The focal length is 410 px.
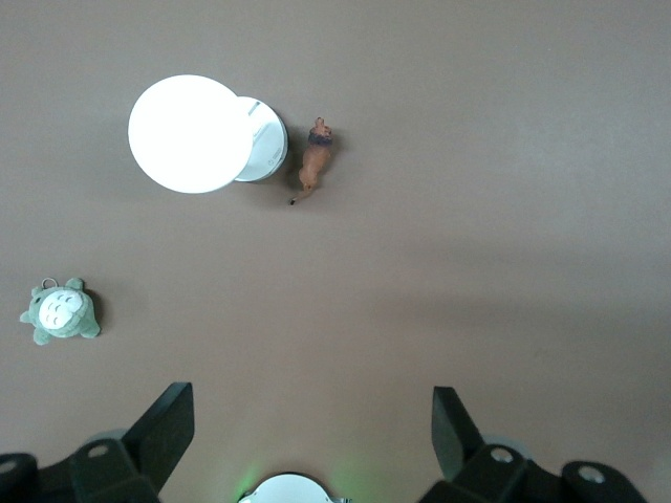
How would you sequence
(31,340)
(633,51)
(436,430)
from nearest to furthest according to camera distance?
1. (436,430)
2. (633,51)
3. (31,340)

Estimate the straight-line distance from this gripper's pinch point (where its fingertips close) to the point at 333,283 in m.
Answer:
0.483

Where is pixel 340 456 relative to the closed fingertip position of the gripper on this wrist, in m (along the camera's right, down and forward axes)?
(0.013, 0.287, 0.541)

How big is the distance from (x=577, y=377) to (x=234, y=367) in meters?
0.571

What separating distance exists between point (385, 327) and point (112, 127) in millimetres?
522

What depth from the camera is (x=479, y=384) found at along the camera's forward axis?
675 millimetres

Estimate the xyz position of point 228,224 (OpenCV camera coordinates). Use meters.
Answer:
(-0.172, -0.049, 0.633)

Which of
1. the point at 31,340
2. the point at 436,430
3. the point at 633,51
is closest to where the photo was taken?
the point at 436,430

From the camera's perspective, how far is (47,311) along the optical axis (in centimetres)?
59.6

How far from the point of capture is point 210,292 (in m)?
0.654

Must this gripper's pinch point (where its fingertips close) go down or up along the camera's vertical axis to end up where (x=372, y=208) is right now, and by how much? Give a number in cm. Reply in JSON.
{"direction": "up", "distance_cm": 13.6}

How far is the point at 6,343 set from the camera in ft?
2.218

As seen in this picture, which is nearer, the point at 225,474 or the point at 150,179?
the point at 150,179

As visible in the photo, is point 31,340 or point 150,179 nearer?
point 150,179

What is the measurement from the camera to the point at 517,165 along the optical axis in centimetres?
60.9

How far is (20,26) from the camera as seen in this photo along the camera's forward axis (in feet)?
1.919

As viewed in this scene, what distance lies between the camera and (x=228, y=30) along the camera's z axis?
581 mm

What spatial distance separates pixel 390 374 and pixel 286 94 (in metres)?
0.470

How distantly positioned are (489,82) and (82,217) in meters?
0.653

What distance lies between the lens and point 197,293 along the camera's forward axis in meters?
0.654

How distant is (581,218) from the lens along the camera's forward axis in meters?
0.622

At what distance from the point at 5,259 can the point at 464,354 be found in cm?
76.0

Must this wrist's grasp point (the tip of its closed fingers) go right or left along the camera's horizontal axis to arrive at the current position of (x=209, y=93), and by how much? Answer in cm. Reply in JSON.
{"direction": "left", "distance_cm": 11.7}

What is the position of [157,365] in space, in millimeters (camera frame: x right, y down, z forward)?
(-304, 184, 679)

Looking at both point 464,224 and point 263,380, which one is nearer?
point 464,224

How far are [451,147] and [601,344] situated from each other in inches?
16.00

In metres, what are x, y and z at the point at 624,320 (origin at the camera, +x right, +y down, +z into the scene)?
(0.461, 0.104, 0.651)
